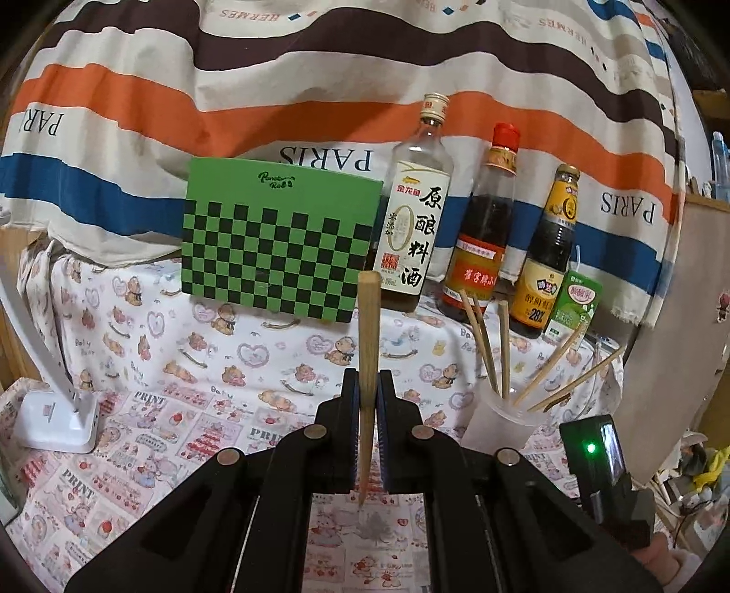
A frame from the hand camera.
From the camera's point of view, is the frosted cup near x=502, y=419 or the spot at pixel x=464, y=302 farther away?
the spot at pixel x=464, y=302
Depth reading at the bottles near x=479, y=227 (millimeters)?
296mm
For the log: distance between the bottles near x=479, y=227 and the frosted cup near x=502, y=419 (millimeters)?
216mm
